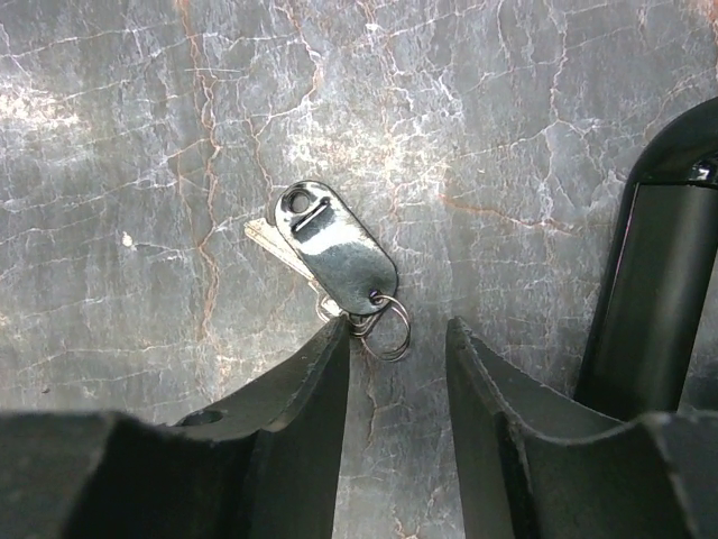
Pick the nearer of pixel (468, 46) and pixel (644, 199). Answer in a sentence.
Pixel (644, 199) is in front.
Need depth of pixel (45, 284) from the camera. I need it in cm. No need to be exact. Answer in a sentence.
That's 17 centimetres.
What depth would a depth sensor at the camera report for pixel (598, 262) (cm)? No need to be exact. Tell me briefly.
14 centimetres from the camera.
Which has the larger depth value, pixel (261, 382) or pixel (576, 145)? Answer in a sentence.
Pixel (576, 145), it's more distant.
What is the depth value of pixel (565, 363) (cm)? No need to be exact. Tell me briefly.
About 15 centimetres from the camera.
